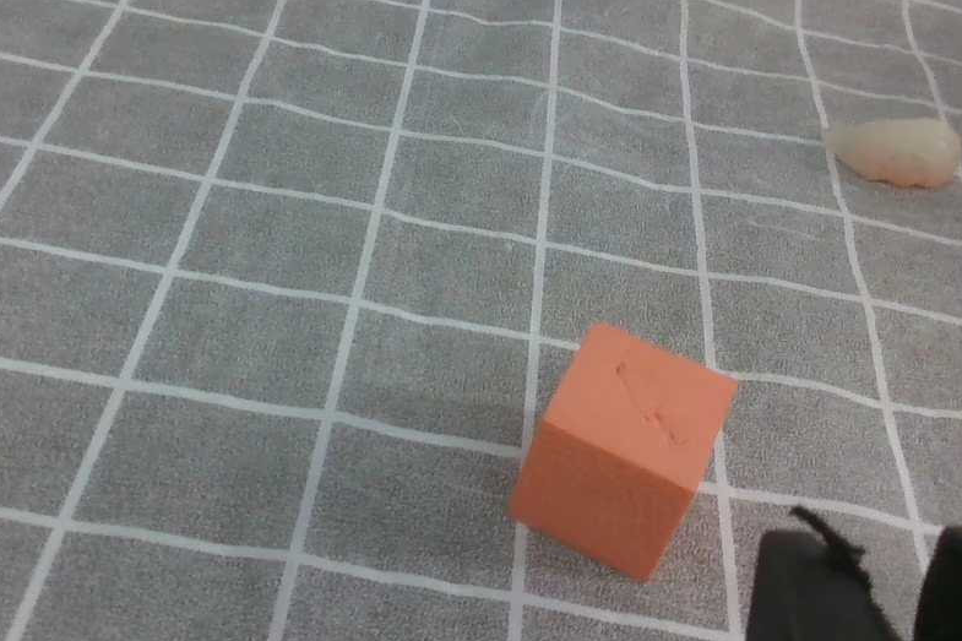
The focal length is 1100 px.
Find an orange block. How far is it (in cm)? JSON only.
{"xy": [623, 447], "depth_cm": 22.3}
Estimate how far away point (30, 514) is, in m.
0.221
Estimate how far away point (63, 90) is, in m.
0.317
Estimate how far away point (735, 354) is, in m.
0.299
